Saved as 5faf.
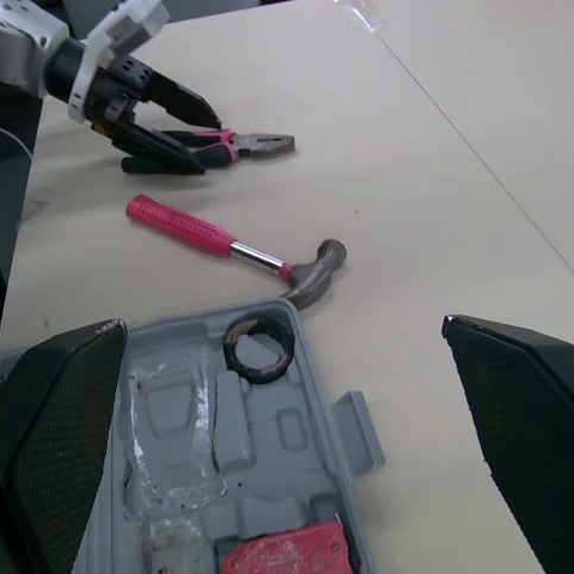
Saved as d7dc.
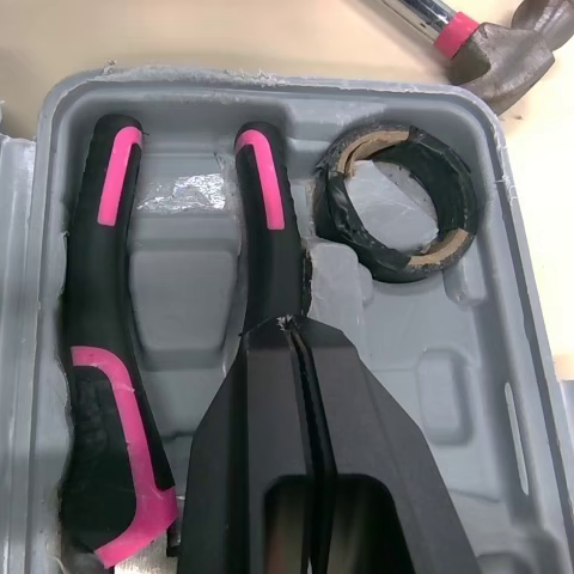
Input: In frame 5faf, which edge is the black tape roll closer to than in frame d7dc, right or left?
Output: left
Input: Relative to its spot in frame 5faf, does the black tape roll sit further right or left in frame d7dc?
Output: right
